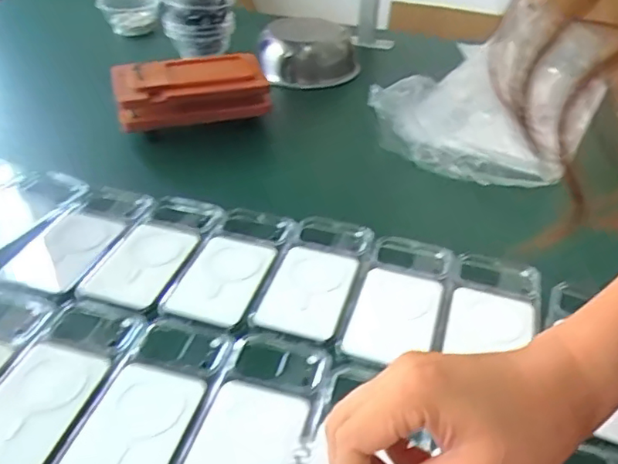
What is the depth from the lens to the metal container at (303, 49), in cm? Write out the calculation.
Opposite edges: (257, 54), (355, 55)
Physical size across the view ≈ 16.0 cm
Apparent size = sqrt((355 - 257)^2 + (55 - 54)^2) = 98 px
Focal length ≈ 560 px
Distance from the camera = focal length * physical size / apparent size = 560 * 16.0 / 98 = 91.4 cm
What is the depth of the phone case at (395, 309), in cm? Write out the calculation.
Opposite edges: (423, 242), (378, 366)
Physical size across the view ≈ 12.1 cm
Apparent size = sqrt((423 - 378)^2 + (366 - 242)^2) = 132 px
Distance from the camera = focal length * physical size / apparent size = 560 * 12.1 / 132 = 51.3 cm
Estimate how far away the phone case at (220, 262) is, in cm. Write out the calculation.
Opposite edges: (261, 212), (196, 321)
Physical size across the view ≈ 12.3 cm
Apparent size = sqrt((261 - 196)^2 + (321 - 212)^2) = 127 px
Distance from the camera = focal length * physical size / apparent size = 560 * 12.3 / 127 = 54.2 cm
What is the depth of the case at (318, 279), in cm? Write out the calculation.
Opposite edges: (335, 219), (289, 335)
Physical size across the view ≈ 12.0 cm
Apparent size = sqrt((335 - 289)^2 + (335 - 219)^2) = 125 px
Distance from the camera = focal length * physical size / apparent size = 560 * 12.0 / 125 = 53.8 cm
